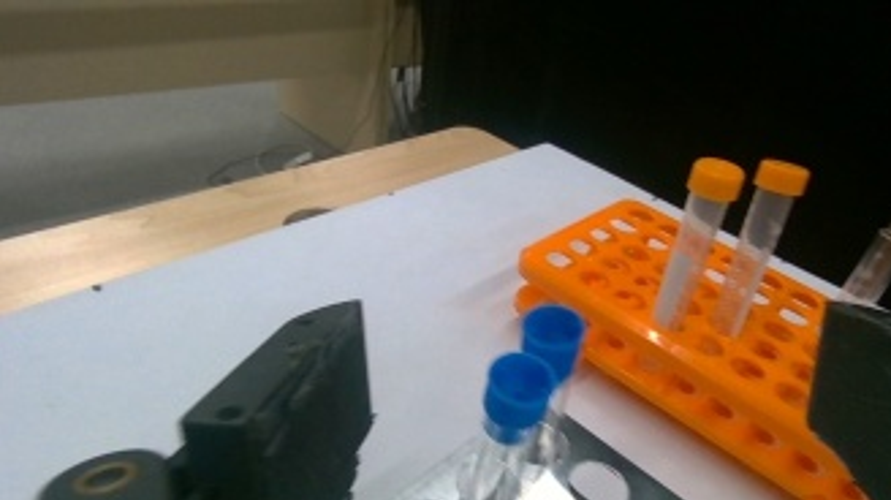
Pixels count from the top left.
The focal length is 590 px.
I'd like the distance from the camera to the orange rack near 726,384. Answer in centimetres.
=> About 26.9 cm from the camera.
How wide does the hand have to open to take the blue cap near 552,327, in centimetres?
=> 1.4 cm wide.
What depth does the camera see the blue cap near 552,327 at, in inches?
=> It's roughly 6.0 in from the lens.
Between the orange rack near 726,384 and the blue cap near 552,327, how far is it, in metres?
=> It's about 0.146 m.
